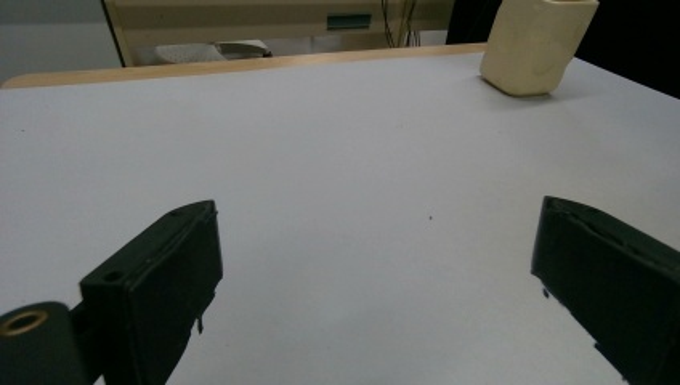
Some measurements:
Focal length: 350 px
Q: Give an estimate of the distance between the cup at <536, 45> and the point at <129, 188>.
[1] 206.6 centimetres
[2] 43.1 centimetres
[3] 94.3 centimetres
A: 2
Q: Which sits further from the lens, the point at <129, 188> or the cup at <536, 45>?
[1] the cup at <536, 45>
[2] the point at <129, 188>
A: 1
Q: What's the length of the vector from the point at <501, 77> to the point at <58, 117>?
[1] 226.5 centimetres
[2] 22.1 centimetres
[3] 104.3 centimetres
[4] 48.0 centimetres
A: 4
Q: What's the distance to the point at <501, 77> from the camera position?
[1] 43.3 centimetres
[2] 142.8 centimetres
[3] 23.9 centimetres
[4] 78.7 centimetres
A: 1
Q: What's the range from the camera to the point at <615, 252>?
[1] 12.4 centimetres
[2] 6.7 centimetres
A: 2
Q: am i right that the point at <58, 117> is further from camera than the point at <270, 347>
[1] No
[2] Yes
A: 2
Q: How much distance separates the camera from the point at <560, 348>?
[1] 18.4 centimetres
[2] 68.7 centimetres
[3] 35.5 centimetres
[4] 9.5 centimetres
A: 1
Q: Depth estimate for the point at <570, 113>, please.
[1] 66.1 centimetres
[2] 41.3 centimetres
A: 2
